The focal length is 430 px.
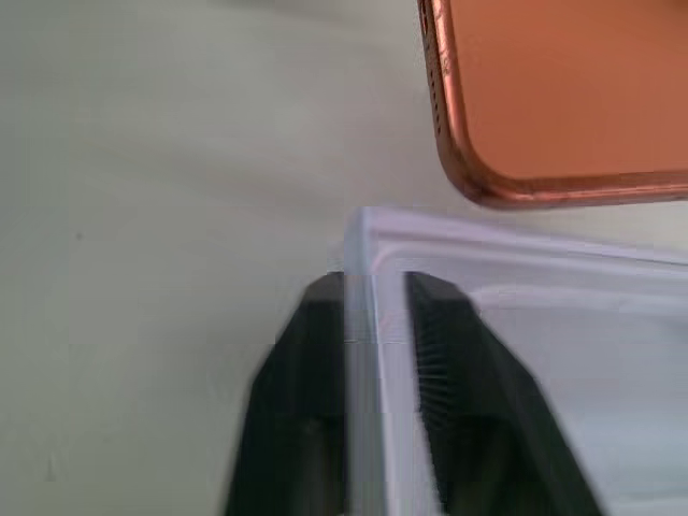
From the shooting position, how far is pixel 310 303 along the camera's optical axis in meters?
0.078

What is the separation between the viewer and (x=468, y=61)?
8.3 centimetres

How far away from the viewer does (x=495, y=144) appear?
0.081m

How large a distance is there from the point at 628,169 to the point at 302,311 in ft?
0.235

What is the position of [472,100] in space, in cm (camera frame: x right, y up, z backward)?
(2.6, 3.0, -8.2)

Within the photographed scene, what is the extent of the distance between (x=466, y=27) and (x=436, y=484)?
0.087 meters

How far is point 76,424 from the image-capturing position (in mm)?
95

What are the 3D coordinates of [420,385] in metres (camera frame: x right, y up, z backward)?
(0.015, -0.023, -0.075)

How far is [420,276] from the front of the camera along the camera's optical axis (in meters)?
0.091

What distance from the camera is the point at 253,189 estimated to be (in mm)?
139

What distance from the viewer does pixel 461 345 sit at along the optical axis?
71 millimetres

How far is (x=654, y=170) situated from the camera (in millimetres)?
86

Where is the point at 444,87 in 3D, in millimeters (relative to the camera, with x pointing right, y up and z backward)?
(20, 33, -82)

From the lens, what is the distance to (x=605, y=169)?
84 millimetres
